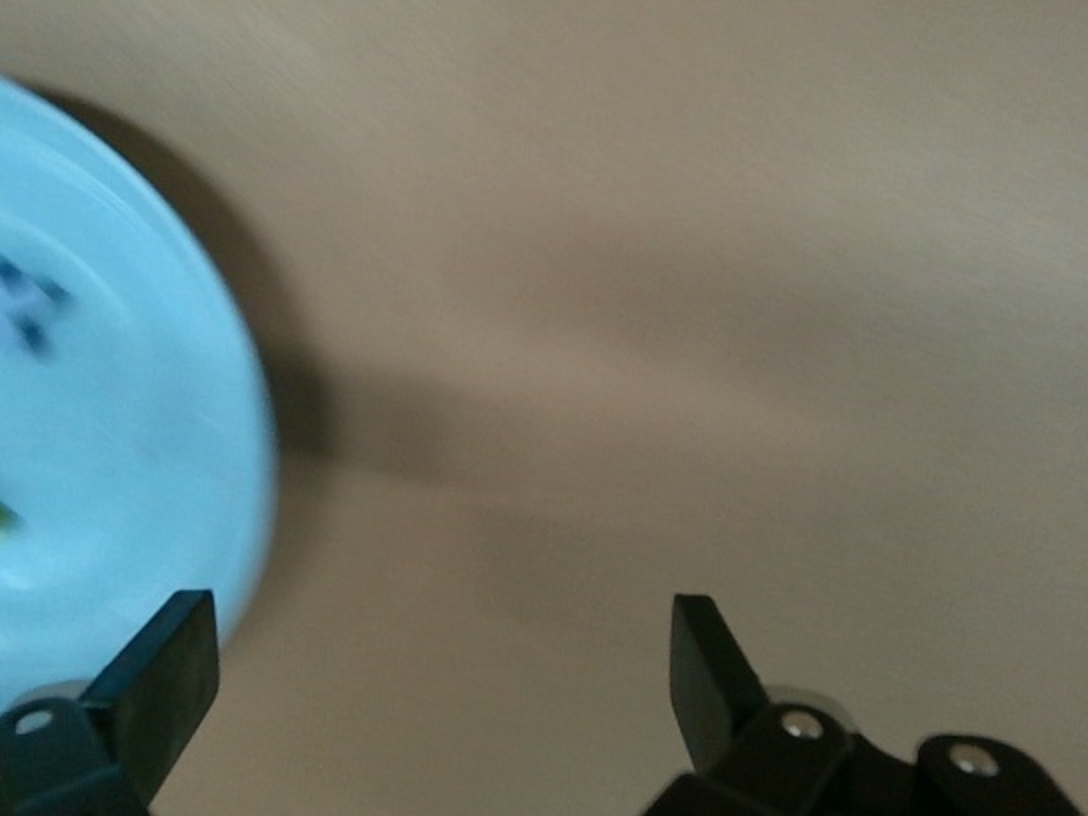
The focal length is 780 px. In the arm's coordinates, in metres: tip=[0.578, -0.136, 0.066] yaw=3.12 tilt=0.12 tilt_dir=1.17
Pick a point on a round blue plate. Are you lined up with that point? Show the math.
Round blue plate: pixel (67, 517)
Going straight down, the gripper lands at: (468, 502)
Error right in the image ≈ -0.124 m
Error up in the image ≈ -0.003 m
Image right, in the arm's axes = (cos(yaw), sin(yaw)) = (cos(3.12), sin(3.12)) = (-1.000, 0.022)
Image up, in the arm's axes = (-sin(yaw), cos(yaw)) = (-0.022, -1.000)
Move = error right × image right + error up × image up = -0.124 × (-1.000, 0.022) + (-0.003) × (-0.022, -1.000) = (0.124, 0.000) m
Target = tip + move = (0.578, -0.136) + (0.124, 0.000) = (0.702, -0.136) m
Distance to move = √(0.124² + 0.000²) = 0.124 m
Lined up (within 0.02 m)? 0.124 ≥ 0.02, so no
